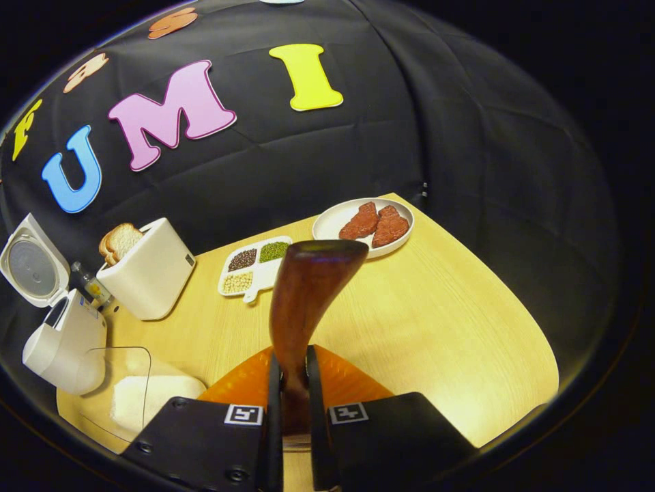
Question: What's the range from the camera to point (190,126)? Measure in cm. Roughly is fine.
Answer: 42 cm

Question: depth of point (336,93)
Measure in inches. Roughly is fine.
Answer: 19 in

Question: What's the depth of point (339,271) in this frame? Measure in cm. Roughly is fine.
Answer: 8 cm

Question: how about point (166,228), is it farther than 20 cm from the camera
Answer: yes

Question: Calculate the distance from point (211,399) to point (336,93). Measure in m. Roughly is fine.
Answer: 0.71 m

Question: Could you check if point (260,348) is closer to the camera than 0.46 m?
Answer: yes

